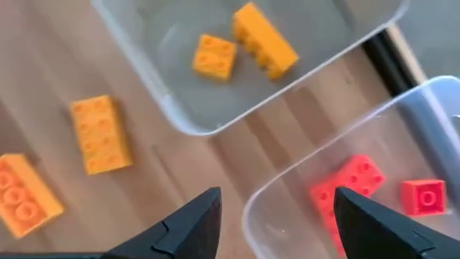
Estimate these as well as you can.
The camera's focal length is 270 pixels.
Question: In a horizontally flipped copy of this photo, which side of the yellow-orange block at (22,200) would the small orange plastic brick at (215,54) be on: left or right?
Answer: left

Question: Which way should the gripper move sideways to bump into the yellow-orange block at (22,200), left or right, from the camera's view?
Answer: left

